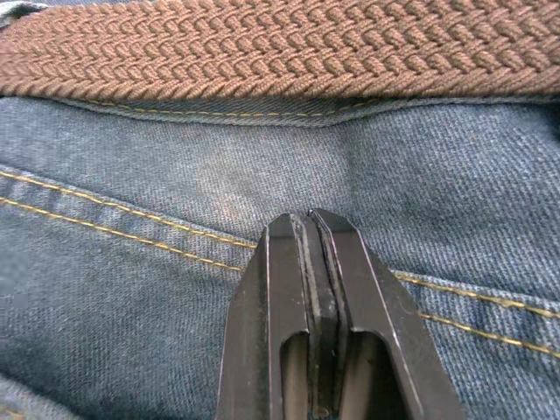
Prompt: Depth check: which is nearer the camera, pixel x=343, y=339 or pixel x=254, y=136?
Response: pixel x=343, y=339

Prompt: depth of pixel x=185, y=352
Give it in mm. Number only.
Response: 94

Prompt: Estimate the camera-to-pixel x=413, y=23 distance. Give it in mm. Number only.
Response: 86

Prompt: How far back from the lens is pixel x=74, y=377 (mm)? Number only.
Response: 95

